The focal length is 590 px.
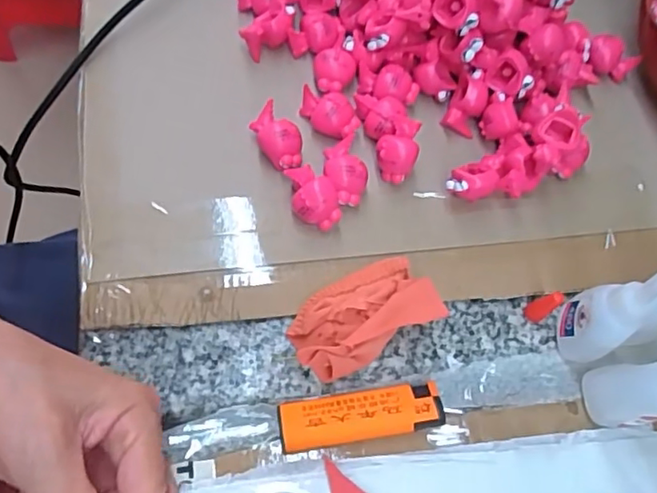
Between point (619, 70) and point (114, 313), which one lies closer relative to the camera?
point (114, 313)

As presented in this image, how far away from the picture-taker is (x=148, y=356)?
0.300 metres

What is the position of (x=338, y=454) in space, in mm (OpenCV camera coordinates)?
(5, 102, 288)

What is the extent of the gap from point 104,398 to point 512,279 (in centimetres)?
21.9

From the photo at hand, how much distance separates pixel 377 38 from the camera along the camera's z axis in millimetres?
345

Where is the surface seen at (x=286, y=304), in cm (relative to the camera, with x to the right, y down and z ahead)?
(-2.2, 3.1, 31.2)

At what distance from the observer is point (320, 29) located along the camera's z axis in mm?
361

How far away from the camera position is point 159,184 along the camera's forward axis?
0.330 metres

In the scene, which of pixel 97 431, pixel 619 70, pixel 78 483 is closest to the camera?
pixel 78 483

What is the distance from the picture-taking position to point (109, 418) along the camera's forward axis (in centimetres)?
23.1

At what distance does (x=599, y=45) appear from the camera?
381 millimetres

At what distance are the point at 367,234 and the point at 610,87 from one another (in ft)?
0.657

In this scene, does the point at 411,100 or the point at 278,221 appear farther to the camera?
the point at 411,100

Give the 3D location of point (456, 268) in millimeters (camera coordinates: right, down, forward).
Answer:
(71, 12, 329)

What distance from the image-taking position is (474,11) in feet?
1.094

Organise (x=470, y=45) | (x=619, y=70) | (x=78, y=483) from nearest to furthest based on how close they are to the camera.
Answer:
(x=78, y=483)
(x=470, y=45)
(x=619, y=70)

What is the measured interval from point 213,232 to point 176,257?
0.078 feet

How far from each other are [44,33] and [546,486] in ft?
3.885

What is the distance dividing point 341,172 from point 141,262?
11.8 cm

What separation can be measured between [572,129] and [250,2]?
210mm

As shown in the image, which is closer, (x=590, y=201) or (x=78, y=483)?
(x=78, y=483)

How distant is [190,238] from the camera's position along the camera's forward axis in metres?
0.319

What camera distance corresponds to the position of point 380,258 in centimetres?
32.4
